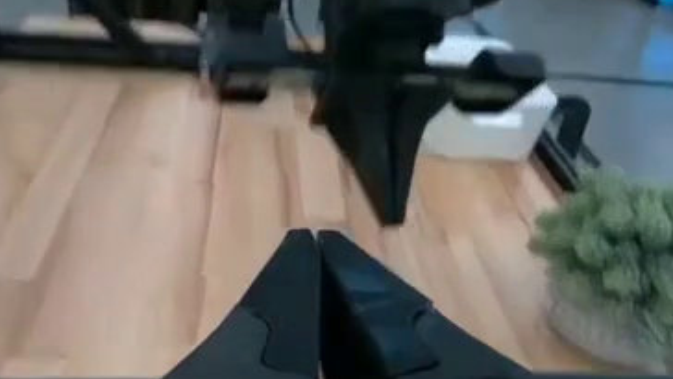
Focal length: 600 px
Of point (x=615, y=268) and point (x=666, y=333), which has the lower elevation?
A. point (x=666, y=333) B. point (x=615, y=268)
A.

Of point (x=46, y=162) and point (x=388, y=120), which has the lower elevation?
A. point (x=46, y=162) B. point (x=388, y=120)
A.

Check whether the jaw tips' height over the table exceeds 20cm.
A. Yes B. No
A.

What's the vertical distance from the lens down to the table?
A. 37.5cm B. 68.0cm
A.

